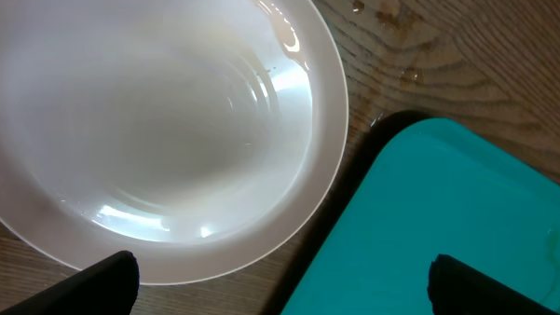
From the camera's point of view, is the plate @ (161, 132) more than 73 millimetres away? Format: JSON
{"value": true}
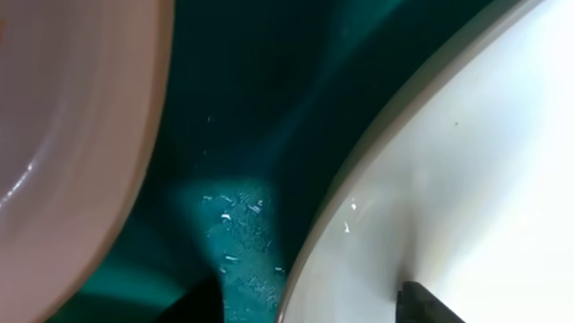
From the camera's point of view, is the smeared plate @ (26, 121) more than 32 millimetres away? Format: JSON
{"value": true}
